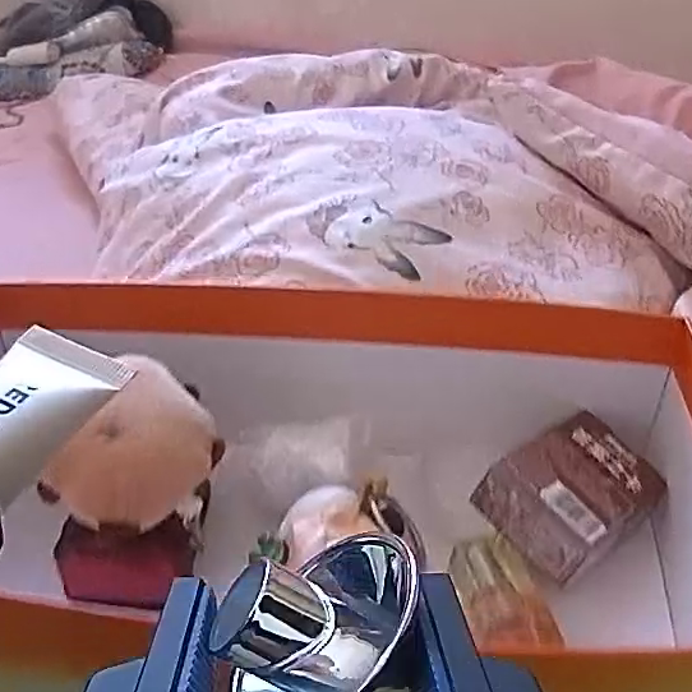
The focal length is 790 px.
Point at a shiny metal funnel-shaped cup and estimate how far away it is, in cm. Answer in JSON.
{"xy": [308, 641], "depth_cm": 10.8}
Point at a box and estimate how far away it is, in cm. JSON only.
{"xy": [683, 624], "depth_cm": 20.8}
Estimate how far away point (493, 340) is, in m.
0.25
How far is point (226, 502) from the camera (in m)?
0.26
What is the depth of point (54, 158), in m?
1.08
